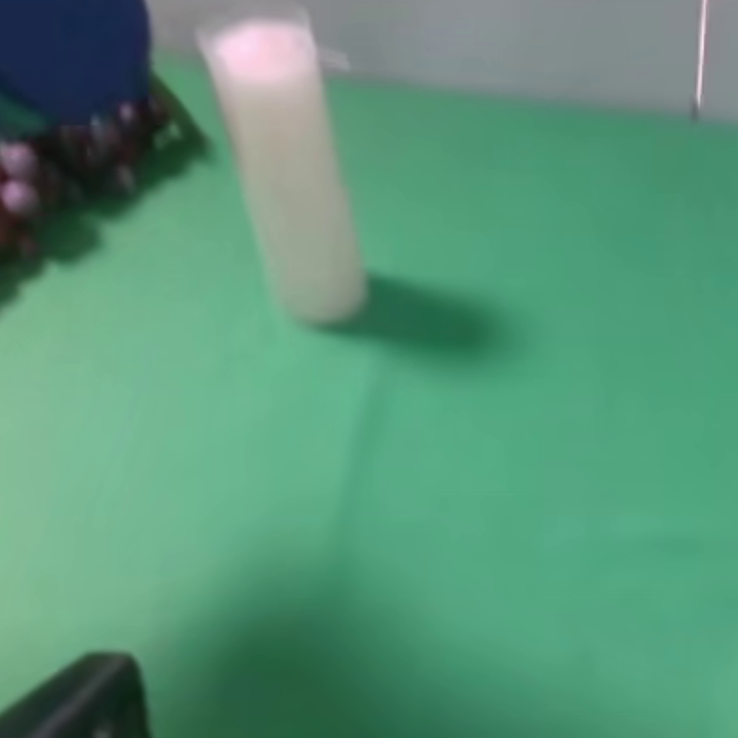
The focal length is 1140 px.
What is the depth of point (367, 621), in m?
0.477
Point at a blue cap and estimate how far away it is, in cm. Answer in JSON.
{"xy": [40, 29], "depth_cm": 28.3}
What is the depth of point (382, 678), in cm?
45.7
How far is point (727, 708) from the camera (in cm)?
44.1
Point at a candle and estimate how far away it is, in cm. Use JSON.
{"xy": [287, 169], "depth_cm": 54.7}
